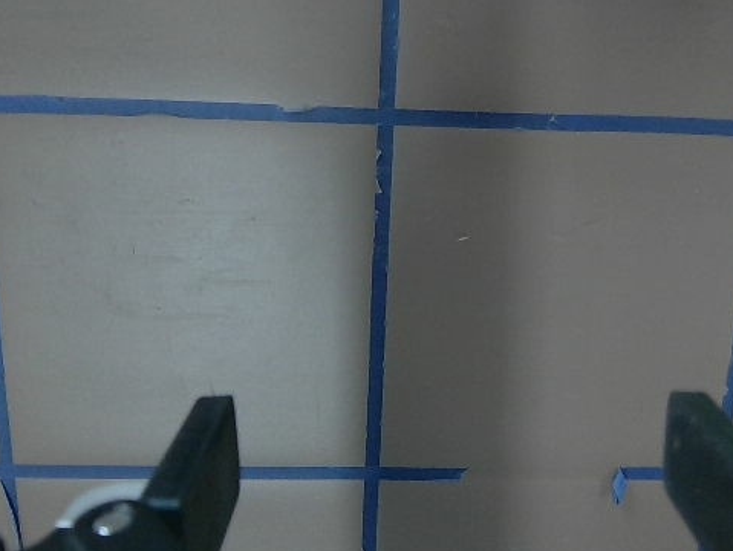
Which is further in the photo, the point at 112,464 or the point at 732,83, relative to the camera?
the point at 112,464

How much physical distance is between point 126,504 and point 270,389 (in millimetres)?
362

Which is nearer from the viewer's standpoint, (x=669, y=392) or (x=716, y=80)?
(x=716, y=80)

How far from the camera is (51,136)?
42.0 centimetres

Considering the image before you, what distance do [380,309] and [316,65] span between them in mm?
154

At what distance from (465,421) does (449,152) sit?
178 mm

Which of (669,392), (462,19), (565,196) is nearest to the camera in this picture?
(462,19)

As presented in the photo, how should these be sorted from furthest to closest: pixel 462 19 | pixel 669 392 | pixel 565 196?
pixel 669 392, pixel 565 196, pixel 462 19

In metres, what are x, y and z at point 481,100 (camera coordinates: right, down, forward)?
(0.068, -0.103, 0.416)

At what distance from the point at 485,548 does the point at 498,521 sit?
0.075 feet

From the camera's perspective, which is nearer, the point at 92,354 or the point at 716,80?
the point at 716,80

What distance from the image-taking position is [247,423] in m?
0.47

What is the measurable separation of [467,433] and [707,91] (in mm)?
263

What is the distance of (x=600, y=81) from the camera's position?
413mm

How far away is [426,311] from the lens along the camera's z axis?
17.82 inches

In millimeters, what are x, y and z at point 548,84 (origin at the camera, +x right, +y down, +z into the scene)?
(107, -113, 414)

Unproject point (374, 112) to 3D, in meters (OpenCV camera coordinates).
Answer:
(0.005, -0.096, 0.417)

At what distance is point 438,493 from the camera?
0.49 meters

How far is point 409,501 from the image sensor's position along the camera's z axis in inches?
19.32

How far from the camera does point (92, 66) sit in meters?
0.41

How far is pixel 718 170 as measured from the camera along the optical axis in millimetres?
429

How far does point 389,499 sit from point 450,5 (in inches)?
12.59

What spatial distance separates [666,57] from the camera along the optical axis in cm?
40.9
